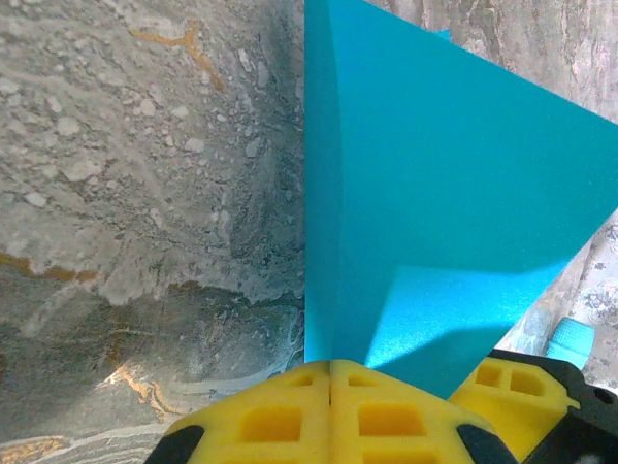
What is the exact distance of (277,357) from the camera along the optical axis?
0.415 feet

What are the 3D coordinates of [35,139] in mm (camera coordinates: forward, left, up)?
(67, 45, 15)

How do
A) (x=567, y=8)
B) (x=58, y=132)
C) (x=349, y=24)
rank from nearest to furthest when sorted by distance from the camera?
(x=58, y=132)
(x=349, y=24)
(x=567, y=8)

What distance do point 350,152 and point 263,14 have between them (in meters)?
0.037

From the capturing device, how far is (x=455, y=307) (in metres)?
0.101

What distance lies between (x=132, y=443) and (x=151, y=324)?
3.0cm

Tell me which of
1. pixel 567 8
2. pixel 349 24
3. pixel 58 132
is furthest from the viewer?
pixel 567 8

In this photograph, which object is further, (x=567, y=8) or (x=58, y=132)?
(x=567, y=8)

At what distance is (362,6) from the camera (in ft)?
0.300

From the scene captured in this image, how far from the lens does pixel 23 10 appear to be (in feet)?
0.204

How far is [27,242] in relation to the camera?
0.070m

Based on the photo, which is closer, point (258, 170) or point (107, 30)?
point (107, 30)

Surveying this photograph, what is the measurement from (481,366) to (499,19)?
15.0 cm

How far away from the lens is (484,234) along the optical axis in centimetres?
9.7

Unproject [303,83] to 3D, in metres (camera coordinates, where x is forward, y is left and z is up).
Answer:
(0.105, 0.001, 0.039)

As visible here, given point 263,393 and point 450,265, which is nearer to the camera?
point 263,393

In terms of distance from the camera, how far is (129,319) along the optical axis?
0.088 meters

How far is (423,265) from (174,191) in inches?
2.35

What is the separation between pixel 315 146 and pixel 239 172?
20mm

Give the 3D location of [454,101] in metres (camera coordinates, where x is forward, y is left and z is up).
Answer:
(0.093, -0.034, 0.031)

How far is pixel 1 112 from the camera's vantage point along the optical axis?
0.208 ft

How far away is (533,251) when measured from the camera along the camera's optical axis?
3.88 inches

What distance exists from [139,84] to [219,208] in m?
0.032
